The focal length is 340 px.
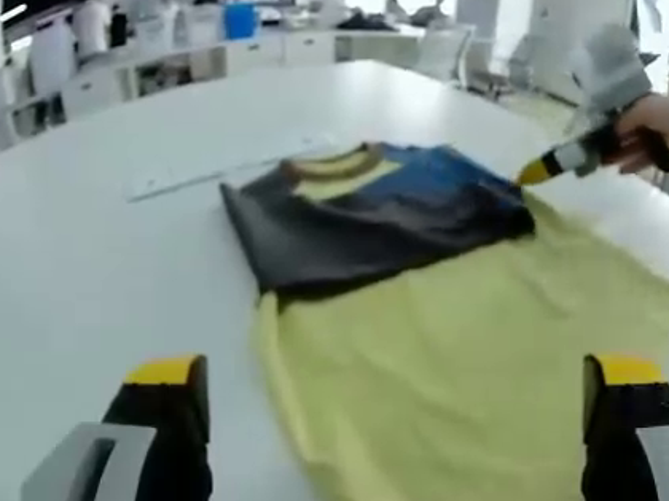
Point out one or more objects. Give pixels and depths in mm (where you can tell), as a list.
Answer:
- table [31,256]
- garment [427,318]: 232 mm

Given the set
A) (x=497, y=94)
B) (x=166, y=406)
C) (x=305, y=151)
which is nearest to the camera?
(x=166, y=406)

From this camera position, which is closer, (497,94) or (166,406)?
(166,406)

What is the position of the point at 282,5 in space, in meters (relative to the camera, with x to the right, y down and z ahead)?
(-0.986, -3.738, 4.228)

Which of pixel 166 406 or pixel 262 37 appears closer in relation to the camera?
pixel 166 406

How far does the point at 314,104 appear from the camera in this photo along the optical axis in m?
0.613

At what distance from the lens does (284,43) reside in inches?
76.73

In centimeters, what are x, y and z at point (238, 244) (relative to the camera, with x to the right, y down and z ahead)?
(-8.9, -0.5, 30.1)

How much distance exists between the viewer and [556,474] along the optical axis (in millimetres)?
131

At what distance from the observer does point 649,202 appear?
13.54 inches

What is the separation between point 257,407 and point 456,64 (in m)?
2.644

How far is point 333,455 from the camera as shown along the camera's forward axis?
162 millimetres

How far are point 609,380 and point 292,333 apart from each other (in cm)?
19.0

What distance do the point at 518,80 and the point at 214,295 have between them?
138.65 inches

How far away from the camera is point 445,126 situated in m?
0.529

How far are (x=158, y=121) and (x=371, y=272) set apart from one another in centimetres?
57.8

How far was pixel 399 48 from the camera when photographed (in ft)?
8.184

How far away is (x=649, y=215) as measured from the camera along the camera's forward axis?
319 millimetres
